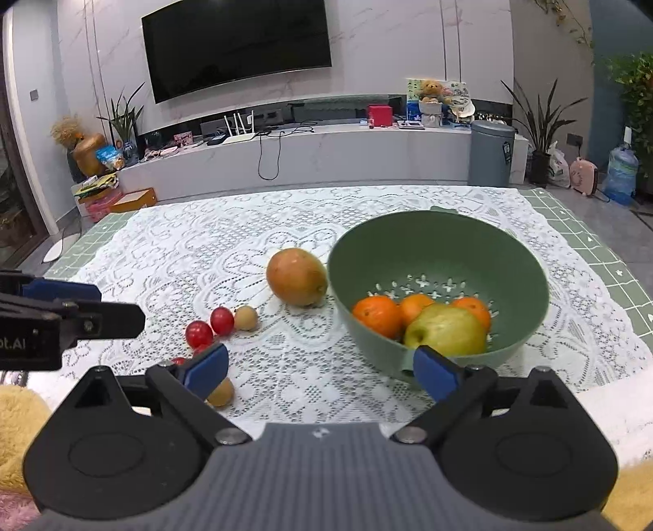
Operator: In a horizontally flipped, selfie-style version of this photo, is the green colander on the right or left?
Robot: Left
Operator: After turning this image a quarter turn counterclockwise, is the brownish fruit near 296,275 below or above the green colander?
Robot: Below
